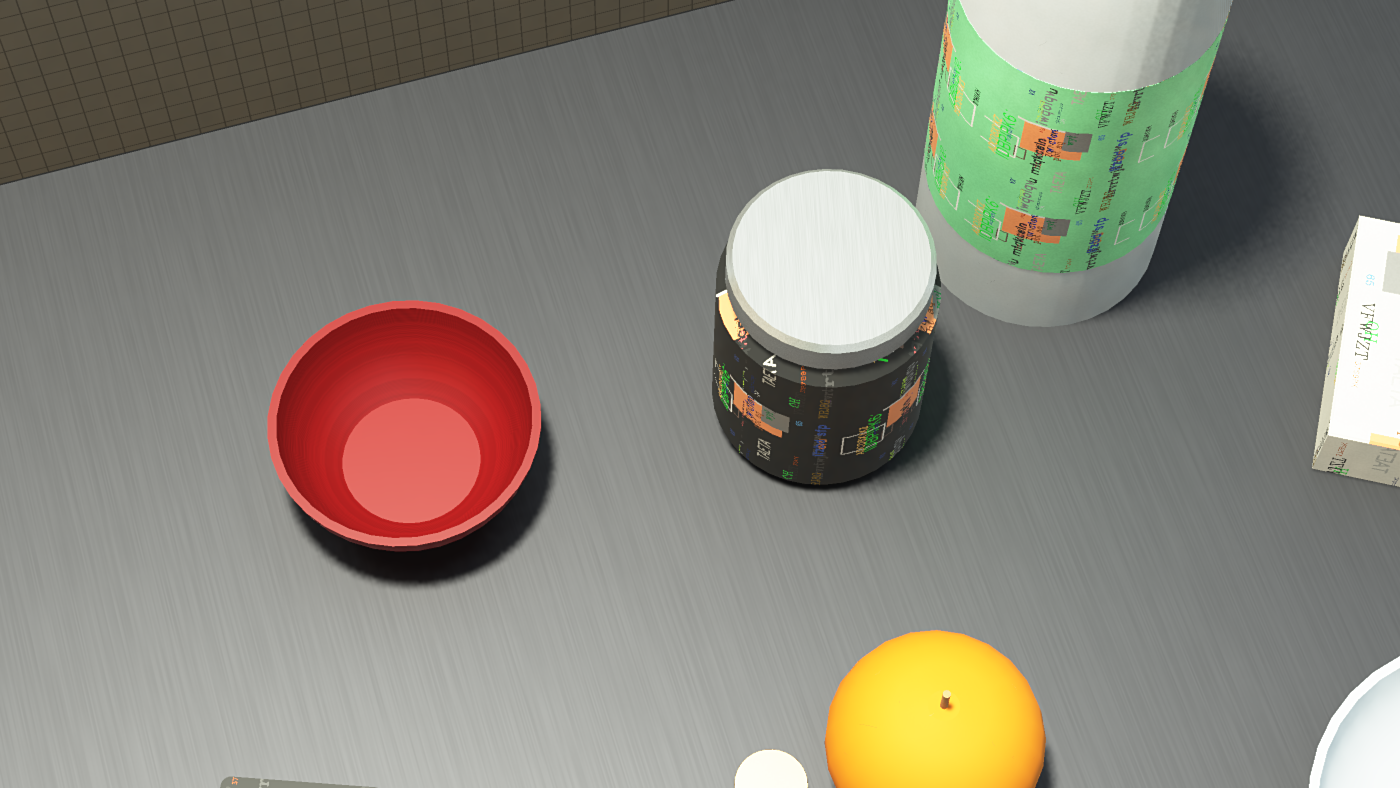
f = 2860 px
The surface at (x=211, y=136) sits 41.5 inches from the camera.
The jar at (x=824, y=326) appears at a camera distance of 35.8 inches.
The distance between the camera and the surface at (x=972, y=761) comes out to 34.9 inches.
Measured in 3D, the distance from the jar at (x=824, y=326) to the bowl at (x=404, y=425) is 6.8 inches.
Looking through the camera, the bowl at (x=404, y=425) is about 39.3 inches away.
